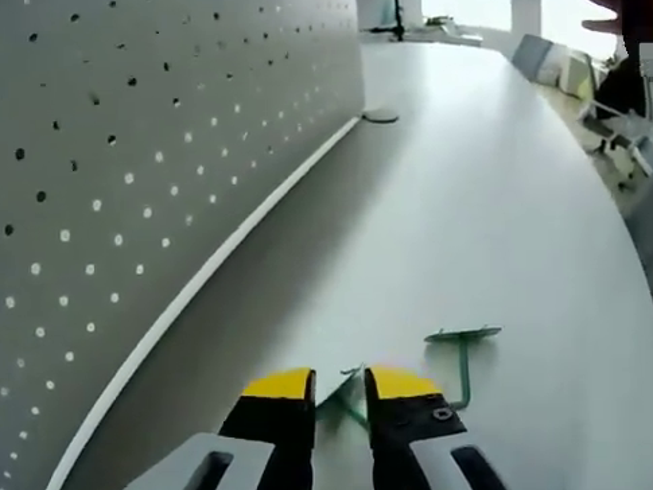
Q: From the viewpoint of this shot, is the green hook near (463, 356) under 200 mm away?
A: Yes.
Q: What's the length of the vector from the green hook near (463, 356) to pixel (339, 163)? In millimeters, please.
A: Approx. 240 mm.
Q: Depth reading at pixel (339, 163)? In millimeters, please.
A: Approx. 313 mm.
